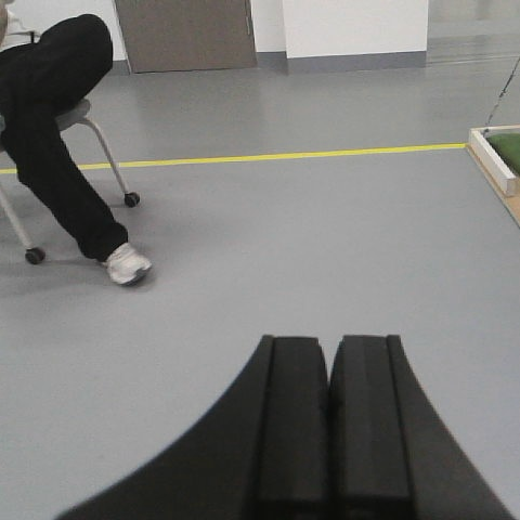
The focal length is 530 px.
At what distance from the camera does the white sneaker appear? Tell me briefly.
It's about 1.685 meters away.
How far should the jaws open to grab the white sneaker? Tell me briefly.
Best guess: 0.115 meters.
